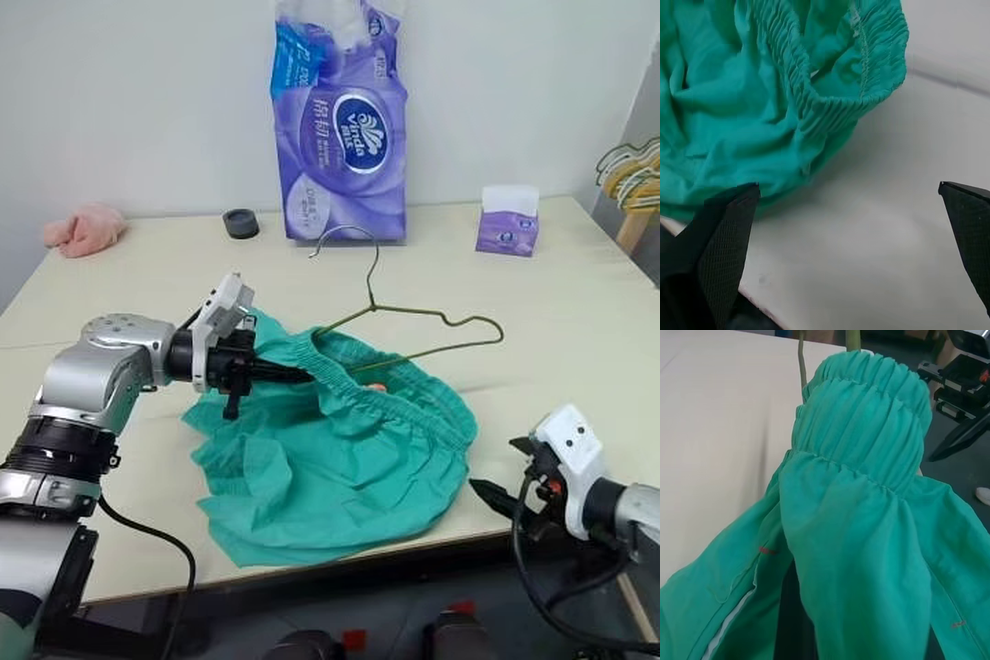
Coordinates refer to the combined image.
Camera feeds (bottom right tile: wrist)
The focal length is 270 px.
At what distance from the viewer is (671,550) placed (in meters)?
0.20

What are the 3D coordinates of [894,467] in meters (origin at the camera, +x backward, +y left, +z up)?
(-0.082, -0.021, 0.008)

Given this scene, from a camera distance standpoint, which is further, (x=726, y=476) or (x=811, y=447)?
(x=726, y=476)

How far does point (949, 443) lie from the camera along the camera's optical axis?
0.26 m

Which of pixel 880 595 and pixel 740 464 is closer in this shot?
pixel 880 595

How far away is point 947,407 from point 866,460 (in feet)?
0.79

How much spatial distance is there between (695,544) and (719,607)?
0.423ft

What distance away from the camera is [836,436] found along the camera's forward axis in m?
0.08

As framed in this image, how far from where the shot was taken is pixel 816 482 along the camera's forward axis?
79 mm

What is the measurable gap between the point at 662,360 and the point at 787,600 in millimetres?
489

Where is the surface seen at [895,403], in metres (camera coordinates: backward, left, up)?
(-0.084, -0.022, 0.028)

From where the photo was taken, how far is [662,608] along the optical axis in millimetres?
114

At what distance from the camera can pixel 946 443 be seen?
0.26m

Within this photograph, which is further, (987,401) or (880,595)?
(987,401)

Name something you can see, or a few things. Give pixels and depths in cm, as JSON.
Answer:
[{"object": "shorts", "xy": [868, 419], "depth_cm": 8.2}]

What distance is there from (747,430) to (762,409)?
54 millimetres

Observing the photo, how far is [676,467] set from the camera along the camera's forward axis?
0.850 feet

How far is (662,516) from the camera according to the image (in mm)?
218
